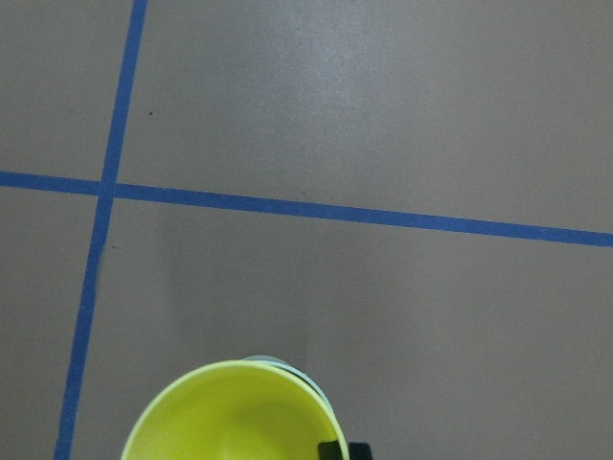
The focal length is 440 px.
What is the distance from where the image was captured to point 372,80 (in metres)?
0.326

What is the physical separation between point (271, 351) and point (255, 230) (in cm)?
8.2

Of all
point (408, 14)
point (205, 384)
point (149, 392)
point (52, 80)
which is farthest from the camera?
point (408, 14)

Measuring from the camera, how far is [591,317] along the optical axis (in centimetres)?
31.7

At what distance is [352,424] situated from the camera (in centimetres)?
29.4

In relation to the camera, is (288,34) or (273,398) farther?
(288,34)

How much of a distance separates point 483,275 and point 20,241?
316 mm

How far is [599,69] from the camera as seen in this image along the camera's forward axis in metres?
0.343

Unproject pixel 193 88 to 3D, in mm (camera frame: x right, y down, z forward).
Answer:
(-80, -99, 314)

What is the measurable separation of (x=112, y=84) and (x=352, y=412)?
280 millimetres

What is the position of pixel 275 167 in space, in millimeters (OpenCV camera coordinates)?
(-22, -43, 312)

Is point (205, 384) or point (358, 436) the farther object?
point (358, 436)

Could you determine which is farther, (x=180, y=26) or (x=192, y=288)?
(x=180, y=26)

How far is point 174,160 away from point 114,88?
0.220 ft

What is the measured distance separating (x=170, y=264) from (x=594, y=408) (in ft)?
1.022

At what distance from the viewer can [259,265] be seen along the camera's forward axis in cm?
30.2

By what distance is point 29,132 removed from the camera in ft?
0.987

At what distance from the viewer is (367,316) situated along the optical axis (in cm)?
30.4

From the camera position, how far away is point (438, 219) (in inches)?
12.47

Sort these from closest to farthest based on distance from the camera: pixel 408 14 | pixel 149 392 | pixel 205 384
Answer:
pixel 205 384 < pixel 149 392 < pixel 408 14

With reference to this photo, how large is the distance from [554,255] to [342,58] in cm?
21.1

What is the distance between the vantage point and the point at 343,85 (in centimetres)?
32.4

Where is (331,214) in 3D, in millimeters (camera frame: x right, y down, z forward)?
(18, -10, 311)
